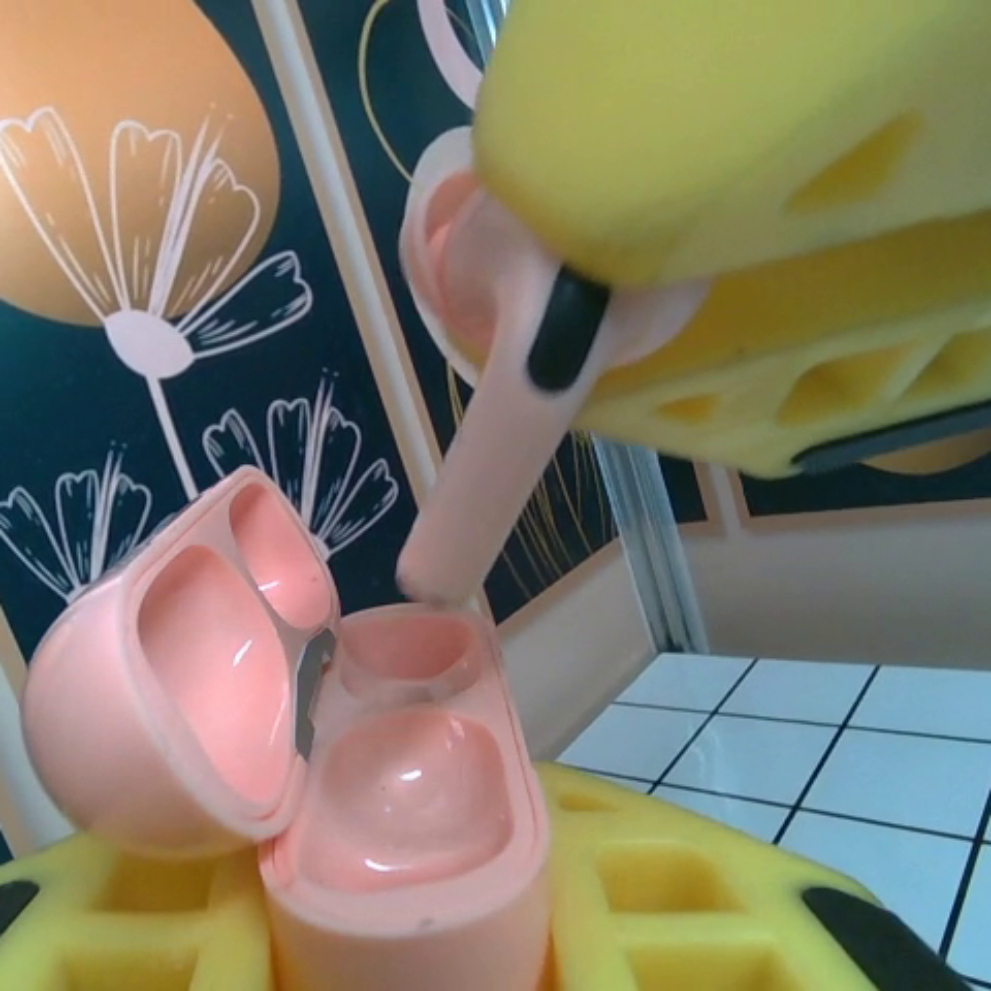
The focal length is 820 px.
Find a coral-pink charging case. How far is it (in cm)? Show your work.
Position in the image: (209, 713)
Edges: (102, 581), (545, 933)
Size in the image = √((545 − 102)² + (933 − 581)²) = 566 px
Physical size ≈ 3.9 cm
Depth = focal length × physical size ÷ size in the image = 820 × 3.9 ÷ 566 = 5.7 cm
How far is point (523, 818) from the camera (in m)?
0.060
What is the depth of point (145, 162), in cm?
51.3
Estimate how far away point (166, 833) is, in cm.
5.5
